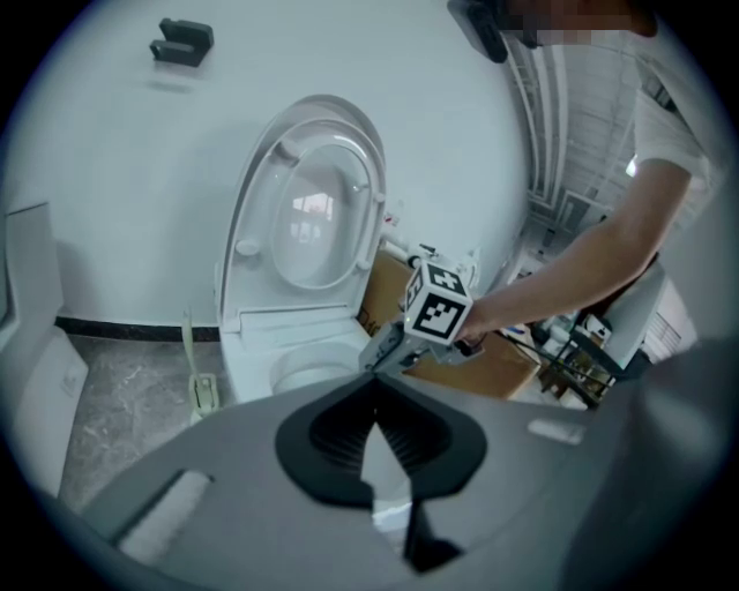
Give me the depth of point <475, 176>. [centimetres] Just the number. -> 111.8
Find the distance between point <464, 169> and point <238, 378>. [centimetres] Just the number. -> 156.3
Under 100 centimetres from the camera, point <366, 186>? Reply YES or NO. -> YES
